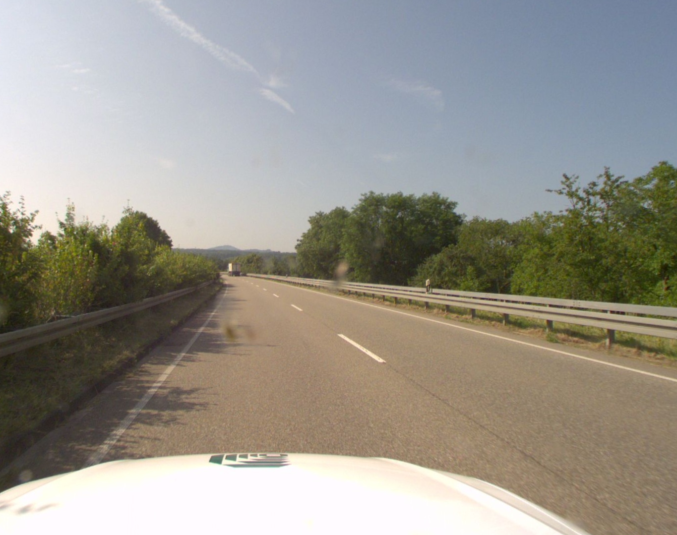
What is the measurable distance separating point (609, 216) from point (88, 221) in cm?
3426

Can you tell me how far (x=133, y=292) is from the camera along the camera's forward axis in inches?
415

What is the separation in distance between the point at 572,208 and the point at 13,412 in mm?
37219

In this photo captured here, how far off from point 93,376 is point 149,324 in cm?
632

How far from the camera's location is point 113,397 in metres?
5.64

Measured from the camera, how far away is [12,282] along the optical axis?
5806 mm

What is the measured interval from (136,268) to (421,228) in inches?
2560

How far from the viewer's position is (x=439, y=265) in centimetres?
5755

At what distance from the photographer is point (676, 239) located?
34632 mm

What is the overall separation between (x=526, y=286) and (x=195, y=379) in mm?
52126

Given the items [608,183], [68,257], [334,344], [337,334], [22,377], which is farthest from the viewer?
[608,183]

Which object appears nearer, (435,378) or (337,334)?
(435,378)

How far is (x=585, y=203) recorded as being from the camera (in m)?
36.7

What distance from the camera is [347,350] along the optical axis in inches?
388

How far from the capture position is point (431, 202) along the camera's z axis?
7834cm

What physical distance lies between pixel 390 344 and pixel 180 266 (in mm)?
12719

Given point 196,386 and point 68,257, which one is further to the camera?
point 68,257

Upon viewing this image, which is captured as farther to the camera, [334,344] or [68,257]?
[334,344]

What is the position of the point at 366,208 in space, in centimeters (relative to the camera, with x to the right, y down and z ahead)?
(358, -886, 7661)

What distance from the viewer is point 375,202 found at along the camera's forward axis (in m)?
75.1

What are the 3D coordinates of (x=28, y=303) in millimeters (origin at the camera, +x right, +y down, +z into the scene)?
(-3737, 429, 5181)

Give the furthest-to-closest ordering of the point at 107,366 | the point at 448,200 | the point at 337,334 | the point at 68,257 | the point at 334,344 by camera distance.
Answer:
the point at 448,200, the point at 337,334, the point at 334,344, the point at 68,257, the point at 107,366

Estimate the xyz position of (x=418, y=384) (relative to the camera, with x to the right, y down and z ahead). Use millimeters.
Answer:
(1029, 1600, 6981)
